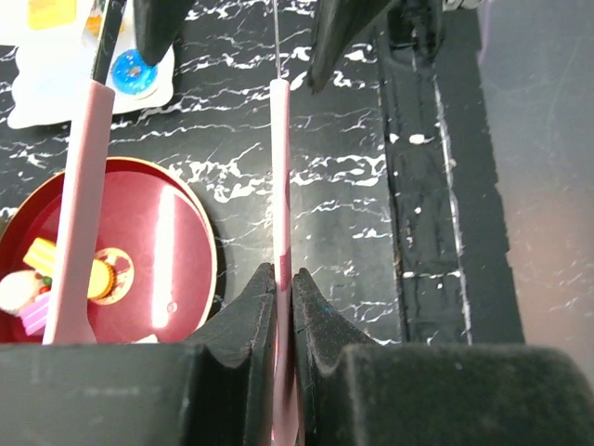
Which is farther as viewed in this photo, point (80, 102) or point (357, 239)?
point (357, 239)

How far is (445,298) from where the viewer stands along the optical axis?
0.45 metres

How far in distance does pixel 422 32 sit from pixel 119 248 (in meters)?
0.48

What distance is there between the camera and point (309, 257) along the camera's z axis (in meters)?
0.47

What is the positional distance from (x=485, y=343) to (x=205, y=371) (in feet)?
1.50

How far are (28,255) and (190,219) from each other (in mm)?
206

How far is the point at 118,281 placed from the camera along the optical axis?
1.625ft

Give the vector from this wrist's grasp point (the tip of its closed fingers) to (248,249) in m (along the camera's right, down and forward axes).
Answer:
(-0.054, 0.013, 0.338)

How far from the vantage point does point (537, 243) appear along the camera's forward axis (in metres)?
0.45

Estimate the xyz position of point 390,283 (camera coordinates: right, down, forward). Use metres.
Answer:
(0.105, 0.069, 0.456)

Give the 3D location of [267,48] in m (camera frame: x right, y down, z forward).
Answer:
(-0.041, -0.241, 0.555)

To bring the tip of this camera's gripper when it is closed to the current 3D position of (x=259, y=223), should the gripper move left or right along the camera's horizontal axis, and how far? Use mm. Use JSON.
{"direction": "left", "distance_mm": 41}

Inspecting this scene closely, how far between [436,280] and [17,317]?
514mm

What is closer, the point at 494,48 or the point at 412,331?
the point at 412,331

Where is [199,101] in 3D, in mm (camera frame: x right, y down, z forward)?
(-134, -166, 548)

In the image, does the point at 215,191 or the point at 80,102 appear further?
the point at 215,191

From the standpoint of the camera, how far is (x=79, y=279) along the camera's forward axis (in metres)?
0.12

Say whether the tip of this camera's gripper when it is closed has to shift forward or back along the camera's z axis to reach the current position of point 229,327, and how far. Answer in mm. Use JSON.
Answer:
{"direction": "back", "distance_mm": 62}

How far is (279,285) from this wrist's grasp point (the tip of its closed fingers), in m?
0.03

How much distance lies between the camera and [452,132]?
48.9 centimetres

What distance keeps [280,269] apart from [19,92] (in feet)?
2.05

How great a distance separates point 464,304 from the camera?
44.1cm

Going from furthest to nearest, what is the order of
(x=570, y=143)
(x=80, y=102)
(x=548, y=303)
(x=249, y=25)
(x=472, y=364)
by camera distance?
(x=249, y=25) → (x=570, y=143) → (x=548, y=303) → (x=80, y=102) → (x=472, y=364)

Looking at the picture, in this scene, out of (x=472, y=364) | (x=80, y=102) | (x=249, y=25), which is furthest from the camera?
(x=249, y=25)

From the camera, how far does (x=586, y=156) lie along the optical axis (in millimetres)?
464

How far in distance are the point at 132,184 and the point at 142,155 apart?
0.04 m

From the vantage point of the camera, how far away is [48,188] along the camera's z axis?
52.3 centimetres
